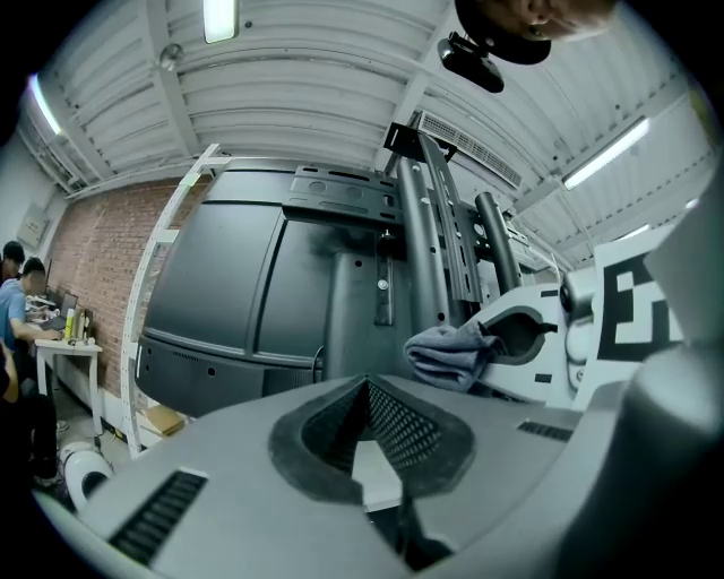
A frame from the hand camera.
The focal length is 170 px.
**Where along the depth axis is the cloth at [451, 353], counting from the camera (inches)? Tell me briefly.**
From the viewpoint of this photo, the cloth at [451, 353] is 4.6 inches away.

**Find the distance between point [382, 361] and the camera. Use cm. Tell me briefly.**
Along the camera's viewing axis, point [382, 361] is 24.8 centimetres out.

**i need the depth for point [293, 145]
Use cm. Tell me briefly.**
In this image, the depth of point [293, 145] is roughly 134.9 centimetres.

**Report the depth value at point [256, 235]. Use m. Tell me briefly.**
Point [256, 235] is at a depth of 0.308 metres.

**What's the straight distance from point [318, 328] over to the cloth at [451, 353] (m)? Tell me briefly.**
The segment joining point [318, 328] and the cloth at [451, 353] has a length of 0.211 metres.

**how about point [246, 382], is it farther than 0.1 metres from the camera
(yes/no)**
yes

